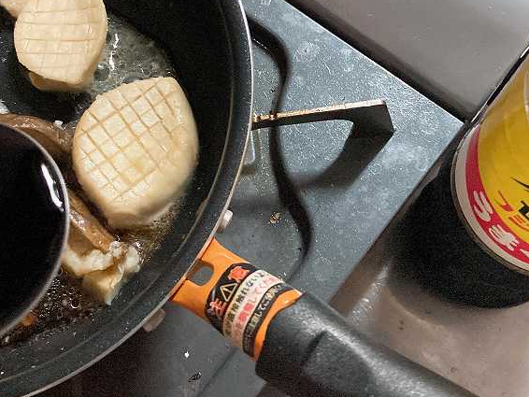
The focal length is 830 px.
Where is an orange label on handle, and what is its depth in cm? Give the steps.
Pixel: (236, 298)
Edges: (186, 280), (271, 319)
Apparent size = √((271 - 186)² + (319 - 280)²) = 94 px
True size ≈ 3.7 cm
Depth = focal length · true size / apparent size = 830 · 3.7 / 94 = 32.7 cm
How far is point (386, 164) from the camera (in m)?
0.420
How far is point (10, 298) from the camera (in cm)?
35.5
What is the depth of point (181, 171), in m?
0.407
